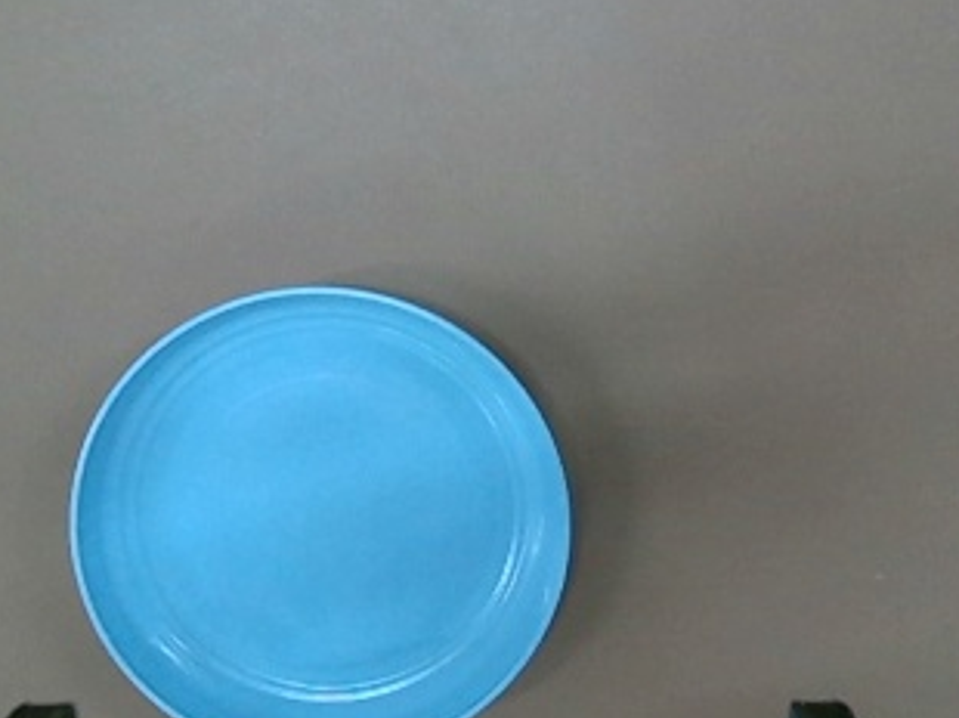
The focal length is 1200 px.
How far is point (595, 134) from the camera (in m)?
0.484
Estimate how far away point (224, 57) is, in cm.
47.4
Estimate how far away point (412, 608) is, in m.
0.497
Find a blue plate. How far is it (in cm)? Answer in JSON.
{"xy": [323, 524], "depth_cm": 49.3}
